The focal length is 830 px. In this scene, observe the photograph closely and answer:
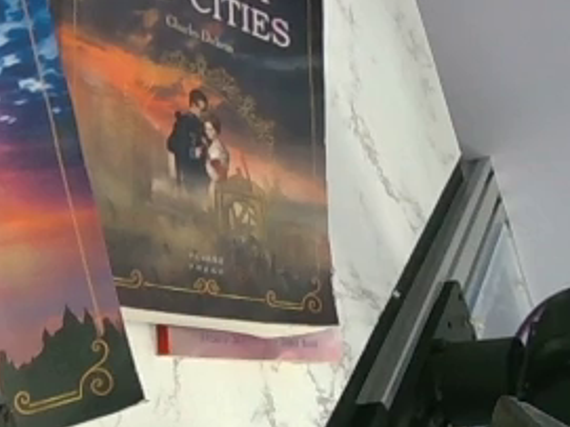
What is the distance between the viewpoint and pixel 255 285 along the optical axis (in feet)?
1.156

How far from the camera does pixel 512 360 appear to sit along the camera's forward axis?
55.3 cm

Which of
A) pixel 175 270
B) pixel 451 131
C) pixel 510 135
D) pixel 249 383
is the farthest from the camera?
pixel 510 135

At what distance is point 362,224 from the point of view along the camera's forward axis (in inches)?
21.62

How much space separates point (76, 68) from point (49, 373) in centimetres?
11.7

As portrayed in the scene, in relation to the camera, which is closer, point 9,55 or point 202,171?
point 9,55

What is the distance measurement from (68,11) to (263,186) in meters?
0.112

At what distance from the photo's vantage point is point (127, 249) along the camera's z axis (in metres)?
0.306

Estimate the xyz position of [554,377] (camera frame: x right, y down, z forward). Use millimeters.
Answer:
(171, 105, 519)

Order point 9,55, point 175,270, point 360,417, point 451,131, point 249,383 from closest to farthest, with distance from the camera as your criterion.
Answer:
1. point 9,55
2. point 175,270
3. point 249,383
4. point 360,417
5. point 451,131

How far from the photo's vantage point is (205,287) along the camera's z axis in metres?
0.331

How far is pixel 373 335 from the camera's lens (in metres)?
0.536

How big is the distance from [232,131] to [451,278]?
36.2cm

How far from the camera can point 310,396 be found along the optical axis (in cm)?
45.1

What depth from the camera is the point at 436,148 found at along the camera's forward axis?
0.706 meters

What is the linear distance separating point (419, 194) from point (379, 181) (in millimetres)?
77

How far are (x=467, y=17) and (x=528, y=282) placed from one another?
0.944 feet

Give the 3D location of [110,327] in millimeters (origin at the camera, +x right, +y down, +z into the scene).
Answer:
(-55, 36, 256)

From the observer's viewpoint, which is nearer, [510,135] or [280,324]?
[280,324]

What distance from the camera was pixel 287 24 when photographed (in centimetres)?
40.3

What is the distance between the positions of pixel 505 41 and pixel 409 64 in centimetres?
14.4

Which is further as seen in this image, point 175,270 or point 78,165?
point 175,270

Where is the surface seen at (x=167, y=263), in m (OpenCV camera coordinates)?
(-0.046, 0.020, 0.320)
